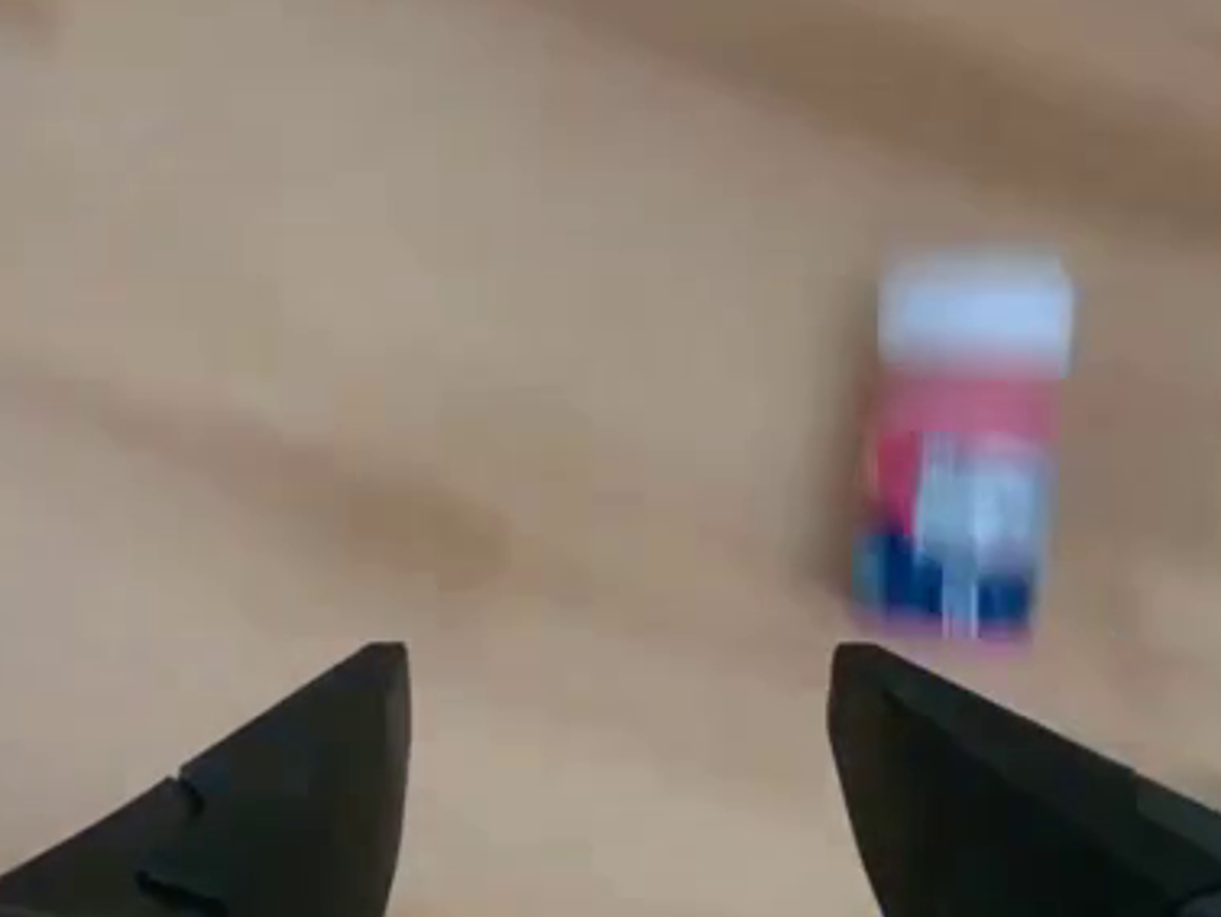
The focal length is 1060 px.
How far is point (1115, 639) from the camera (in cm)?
25.1
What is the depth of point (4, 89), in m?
0.24
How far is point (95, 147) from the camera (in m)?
0.24
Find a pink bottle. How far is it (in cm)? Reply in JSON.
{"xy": [976, 306], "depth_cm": 21.3}
